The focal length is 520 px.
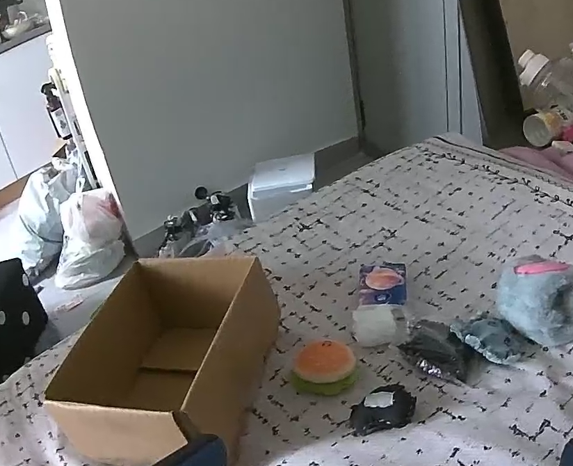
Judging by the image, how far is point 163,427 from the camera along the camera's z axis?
36.5 centimetres

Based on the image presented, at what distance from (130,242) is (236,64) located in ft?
2.139

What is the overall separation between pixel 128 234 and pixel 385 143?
0.949 meters

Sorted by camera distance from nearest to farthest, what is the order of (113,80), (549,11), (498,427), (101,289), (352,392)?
(498,427) < (352,392) < (549,11) < (113,80) < (101,289)

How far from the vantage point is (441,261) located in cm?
59.0

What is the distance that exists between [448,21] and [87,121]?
108.2 cm

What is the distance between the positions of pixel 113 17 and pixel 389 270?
1195 mm

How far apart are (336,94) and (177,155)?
0.617 meters

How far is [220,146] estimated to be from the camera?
1.681 m

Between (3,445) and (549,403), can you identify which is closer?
(549,403)

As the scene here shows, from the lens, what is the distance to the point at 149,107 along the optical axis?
4.946 feet

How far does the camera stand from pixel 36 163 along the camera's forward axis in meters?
2.469

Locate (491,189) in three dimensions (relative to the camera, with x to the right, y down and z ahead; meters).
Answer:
(0.280, -0.066, 0.679)

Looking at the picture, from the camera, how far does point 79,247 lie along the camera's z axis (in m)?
1.563

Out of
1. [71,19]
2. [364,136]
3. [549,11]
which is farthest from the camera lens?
[364,136]

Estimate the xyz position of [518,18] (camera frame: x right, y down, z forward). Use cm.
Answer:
(40.6, -41.9, 84.7)

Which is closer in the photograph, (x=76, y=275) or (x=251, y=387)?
(x=251, y=387)

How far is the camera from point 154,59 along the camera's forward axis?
1457mm

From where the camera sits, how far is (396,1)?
150.8 cm

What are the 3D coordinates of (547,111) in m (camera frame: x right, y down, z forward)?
(0.468, -0.241, 0.861)

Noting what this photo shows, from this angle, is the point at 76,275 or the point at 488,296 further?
the point at 76,275

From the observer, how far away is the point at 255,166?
69.75 inches

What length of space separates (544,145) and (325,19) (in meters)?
1.062
